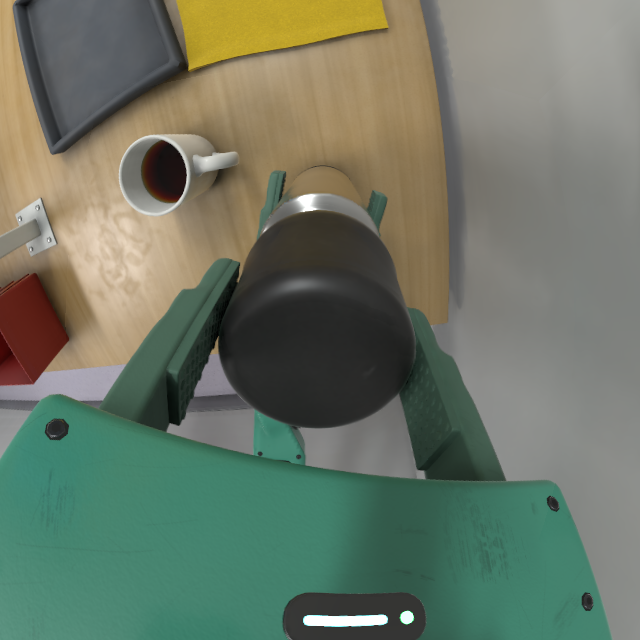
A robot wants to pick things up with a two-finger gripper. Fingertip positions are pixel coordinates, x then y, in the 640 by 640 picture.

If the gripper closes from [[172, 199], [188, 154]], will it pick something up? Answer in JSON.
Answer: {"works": false, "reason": "too_narrow"}

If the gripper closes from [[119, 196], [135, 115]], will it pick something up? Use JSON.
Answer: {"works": false, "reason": "slips"}

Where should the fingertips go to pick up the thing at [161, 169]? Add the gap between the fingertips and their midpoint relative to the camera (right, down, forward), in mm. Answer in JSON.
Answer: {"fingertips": [[183, 206], [196, 129]], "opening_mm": 90, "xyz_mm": [-144, -166, 311]}

